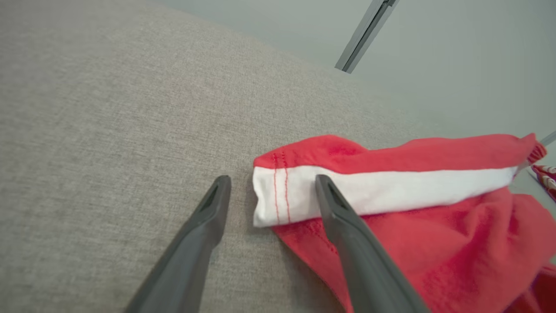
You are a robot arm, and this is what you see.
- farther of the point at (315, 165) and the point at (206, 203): the point at (315, 165)
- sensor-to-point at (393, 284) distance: 5.5 centimeters
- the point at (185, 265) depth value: 6.3 centimeters
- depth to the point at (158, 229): 9.8 centimeters
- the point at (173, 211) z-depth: 10.5 centimeters
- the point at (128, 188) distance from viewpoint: 10.4 centimeters
